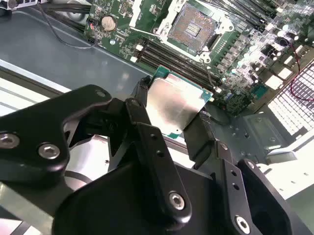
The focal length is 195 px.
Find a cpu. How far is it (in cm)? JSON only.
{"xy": [173, 103], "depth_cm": 14.8}
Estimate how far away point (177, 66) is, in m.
0.317
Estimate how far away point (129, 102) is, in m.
0.115
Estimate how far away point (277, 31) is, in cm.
28.1
